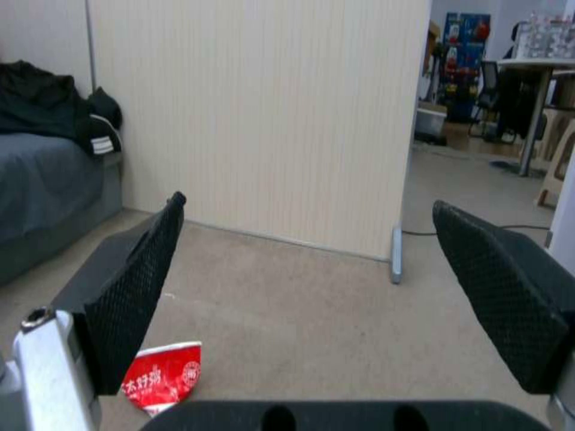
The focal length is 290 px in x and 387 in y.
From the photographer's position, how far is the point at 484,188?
198.7 cm

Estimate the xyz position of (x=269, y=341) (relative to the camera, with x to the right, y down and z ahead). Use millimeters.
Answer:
(-49, 234, 734)

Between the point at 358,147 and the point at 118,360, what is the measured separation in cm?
103.5

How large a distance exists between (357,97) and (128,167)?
979 millimetres

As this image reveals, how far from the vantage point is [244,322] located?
2.575ft

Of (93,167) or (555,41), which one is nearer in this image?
(93,167)

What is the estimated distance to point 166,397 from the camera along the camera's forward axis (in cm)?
56.2

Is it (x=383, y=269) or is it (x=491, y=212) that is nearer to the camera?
(x=383, y=269)

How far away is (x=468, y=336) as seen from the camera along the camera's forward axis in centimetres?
79.6

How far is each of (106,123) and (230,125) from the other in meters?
0.503

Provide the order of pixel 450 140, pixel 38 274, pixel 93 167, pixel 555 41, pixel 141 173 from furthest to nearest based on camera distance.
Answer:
1. pixel 450 140
2. pixel 555 41
3. pixel 141 173
4. pixel 93 167
5. pixel 38 274

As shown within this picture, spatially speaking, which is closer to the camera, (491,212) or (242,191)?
(242,191)

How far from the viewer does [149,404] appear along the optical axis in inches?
21.72

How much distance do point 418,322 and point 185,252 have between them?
0.778 metres

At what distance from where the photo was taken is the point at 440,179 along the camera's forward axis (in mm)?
2118

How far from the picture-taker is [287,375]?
0.655 metres

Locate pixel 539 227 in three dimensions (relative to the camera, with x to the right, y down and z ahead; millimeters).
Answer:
(1279, 40, 1495)

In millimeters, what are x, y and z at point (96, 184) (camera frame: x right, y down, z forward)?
(-727, -90, 1097)

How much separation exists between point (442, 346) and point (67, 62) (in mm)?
1566

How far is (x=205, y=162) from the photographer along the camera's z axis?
1.187 m

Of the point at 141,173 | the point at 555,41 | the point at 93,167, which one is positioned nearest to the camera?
the point at 93,167

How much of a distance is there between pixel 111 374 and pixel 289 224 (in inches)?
42.75

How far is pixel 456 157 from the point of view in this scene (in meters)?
2.825
